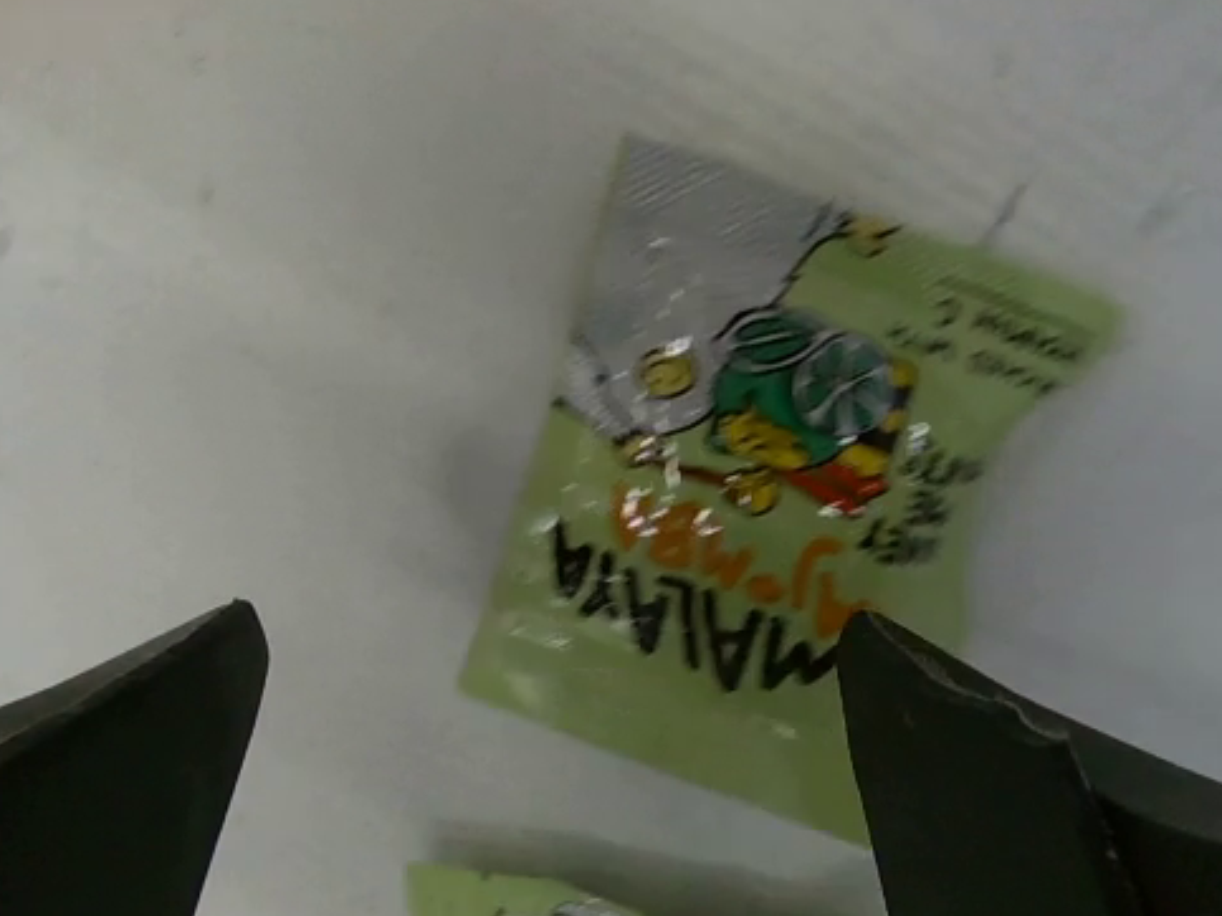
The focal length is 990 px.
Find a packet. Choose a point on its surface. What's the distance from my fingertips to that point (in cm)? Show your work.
Where the fingertips would meet: at (548, 631), depth: about 14.9 cm
Packet: at (800, 378), depth: about 16.4 cm
Forward = object depth - fingertip depth = 16.4 - 14.9 = 1.5 cm
Right of the fingertips: about 4.1 cm
Down from the fingertips: about -4.0 cm
Straight-line distance = sqrt(forward^2 + right^2 + down^2) = sqrt(1.5^2 + 4.1^2 + (-4.0)^2) = 5.9 cm
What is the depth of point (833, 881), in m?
0.199
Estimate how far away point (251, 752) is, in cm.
21.9
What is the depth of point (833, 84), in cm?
15.8
